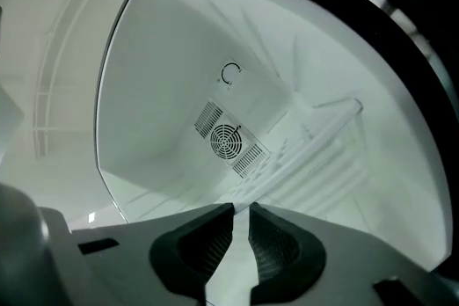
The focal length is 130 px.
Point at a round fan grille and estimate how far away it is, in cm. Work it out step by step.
Position in the image: (224, 142)
Opposite edges: (226, 124), (226, 159)
Size in pixels = 159 - 124 = 35 px
Physical size ≈ 8.1 cm
Distance = focal length * physical size / size in pixels = 130 * 8.1 / 35 = 30.1 cm
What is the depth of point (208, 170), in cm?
33.4
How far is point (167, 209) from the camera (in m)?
0.257
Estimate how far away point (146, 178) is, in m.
0.274
